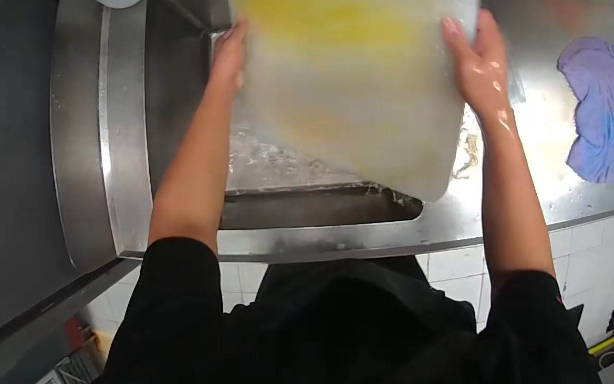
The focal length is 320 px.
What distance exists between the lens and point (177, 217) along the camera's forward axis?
0.357 metres

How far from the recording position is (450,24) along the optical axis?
0.924 ft

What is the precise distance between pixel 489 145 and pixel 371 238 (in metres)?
0.290

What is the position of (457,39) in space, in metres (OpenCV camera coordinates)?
(0.157, -0.155, 0.283)

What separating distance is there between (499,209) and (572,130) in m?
0.398

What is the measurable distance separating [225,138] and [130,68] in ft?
0.985

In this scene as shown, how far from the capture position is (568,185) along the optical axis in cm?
52.3

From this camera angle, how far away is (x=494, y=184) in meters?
0.338

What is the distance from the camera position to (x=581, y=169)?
1.662ft

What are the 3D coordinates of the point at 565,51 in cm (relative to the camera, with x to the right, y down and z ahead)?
(55.0, -27.8, 46.8)

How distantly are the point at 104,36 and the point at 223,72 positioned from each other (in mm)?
350

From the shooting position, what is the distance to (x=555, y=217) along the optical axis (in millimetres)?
531

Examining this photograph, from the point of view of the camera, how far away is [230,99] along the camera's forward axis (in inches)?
18.58

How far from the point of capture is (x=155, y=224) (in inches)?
13.99

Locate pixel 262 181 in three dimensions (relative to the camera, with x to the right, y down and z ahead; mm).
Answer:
(-129, -28, 927)

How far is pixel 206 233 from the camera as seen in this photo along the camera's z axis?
371 mm
